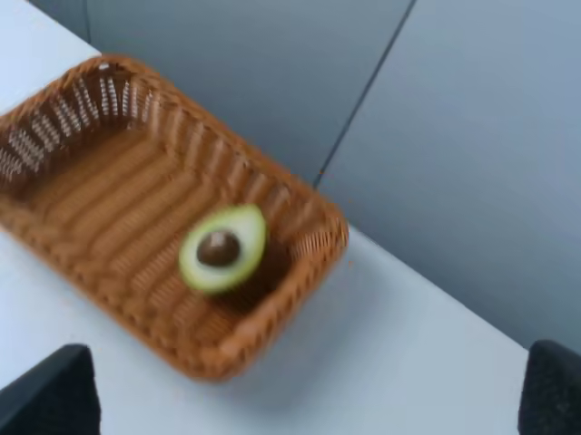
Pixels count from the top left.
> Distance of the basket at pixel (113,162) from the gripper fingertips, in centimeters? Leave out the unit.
44.8
